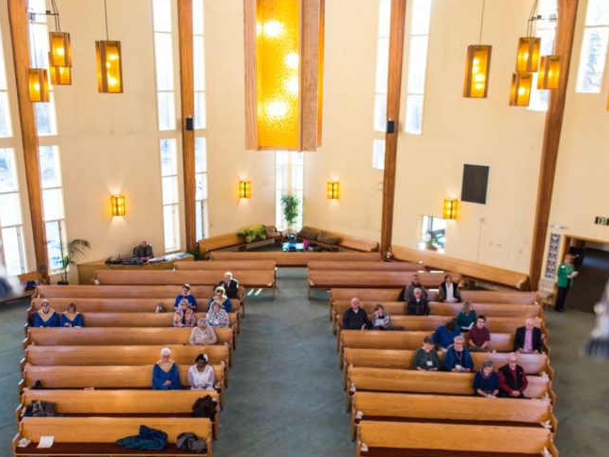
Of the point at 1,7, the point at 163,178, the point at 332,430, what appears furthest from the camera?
the point at 163,178

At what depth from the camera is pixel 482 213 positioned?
47.9 feet

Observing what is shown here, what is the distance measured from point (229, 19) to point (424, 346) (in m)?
10.4

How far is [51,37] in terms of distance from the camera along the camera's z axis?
1051 centimetres

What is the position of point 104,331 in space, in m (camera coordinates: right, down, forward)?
(-3.03, 1.55, 9.53)

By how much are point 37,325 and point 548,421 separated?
7.59 metres

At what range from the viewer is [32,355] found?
8.89m

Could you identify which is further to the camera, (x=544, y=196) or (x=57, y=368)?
(x=544, y=196)

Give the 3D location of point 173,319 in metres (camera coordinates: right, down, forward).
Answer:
(-2.05, 1.43, 9.92)

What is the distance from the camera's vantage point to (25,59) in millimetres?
12857

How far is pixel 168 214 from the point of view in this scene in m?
16.0

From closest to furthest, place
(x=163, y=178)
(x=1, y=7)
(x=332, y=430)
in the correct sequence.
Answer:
1. (x=332, y=430)
2. (x=1, y=7)
3. (x=163, y=178)

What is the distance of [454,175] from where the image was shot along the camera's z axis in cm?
1490

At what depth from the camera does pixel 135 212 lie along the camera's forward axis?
15222mm

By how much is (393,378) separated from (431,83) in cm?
860

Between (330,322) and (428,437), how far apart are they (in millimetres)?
4787

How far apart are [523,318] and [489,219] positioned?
14.0 feet

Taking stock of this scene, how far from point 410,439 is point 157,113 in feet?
34.6

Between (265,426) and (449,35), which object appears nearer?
(265,426)

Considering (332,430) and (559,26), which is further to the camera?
(559,26)

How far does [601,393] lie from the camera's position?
970 centimetres

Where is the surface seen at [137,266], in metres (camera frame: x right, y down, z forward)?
(-3.84, 0.88, 14.68)

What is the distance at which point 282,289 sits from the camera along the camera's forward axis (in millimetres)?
13853
